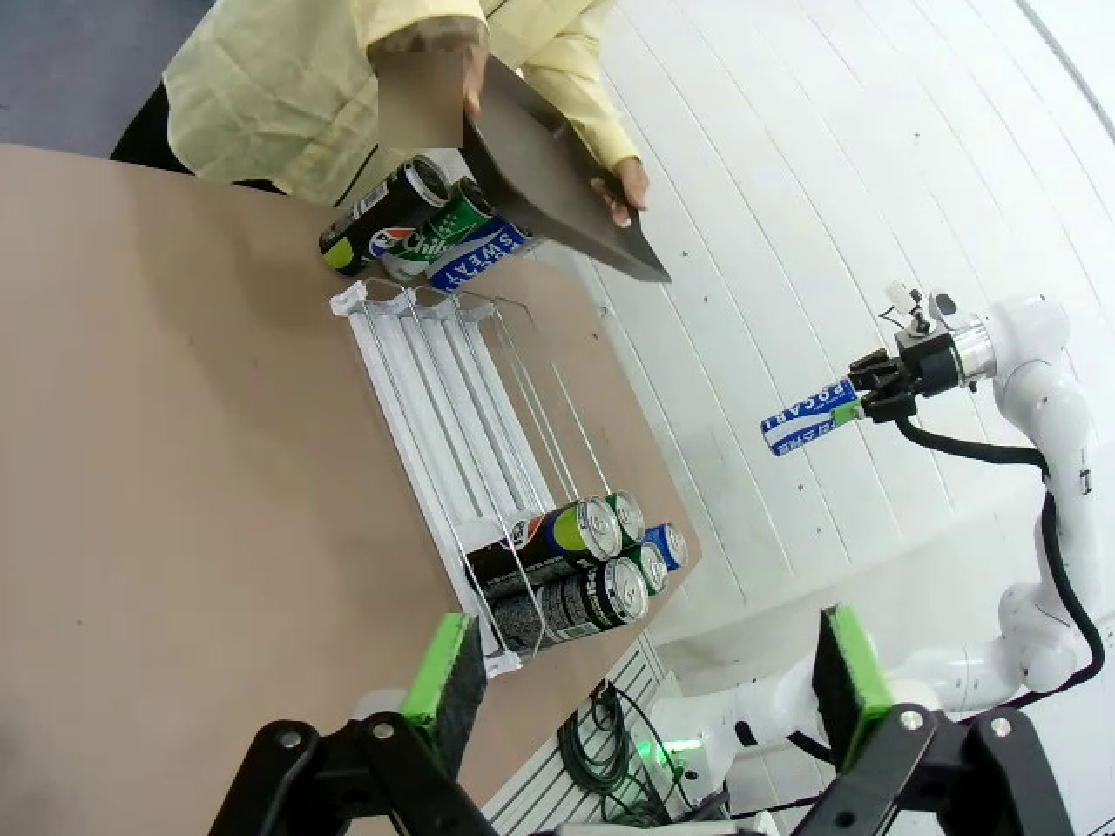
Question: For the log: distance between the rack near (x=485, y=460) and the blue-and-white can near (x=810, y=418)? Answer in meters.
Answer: 0.409

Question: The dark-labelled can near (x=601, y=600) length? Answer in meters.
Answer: 0.134

